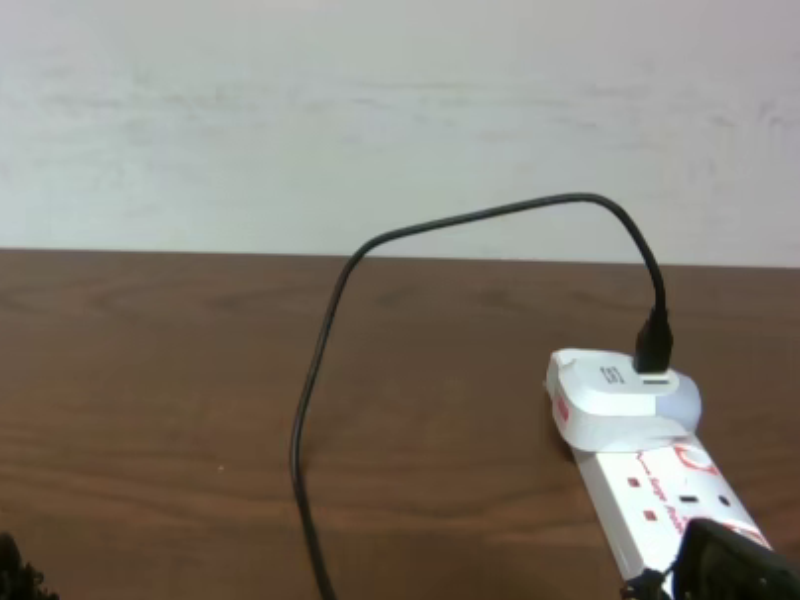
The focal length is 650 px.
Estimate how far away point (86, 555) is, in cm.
31.2
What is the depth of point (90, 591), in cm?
29.5
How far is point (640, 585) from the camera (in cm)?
27.7
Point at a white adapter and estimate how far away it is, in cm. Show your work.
Location: (626, 414)
Opposite edges: (585, 481), (694, 435)
Span in the image = √((694 − 585)² + (481 − 435)²) = 118 px
Real span ≈ 6.2 cm
Distance from the camera = focal length × real span / span in the image = 650 × 6.2 / 118 = 34.2 cm
